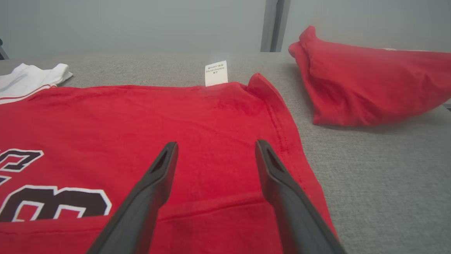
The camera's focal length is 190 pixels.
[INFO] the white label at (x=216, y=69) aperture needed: 25 mm
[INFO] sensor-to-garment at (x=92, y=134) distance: 172 mm
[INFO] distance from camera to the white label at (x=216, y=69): 216 mm
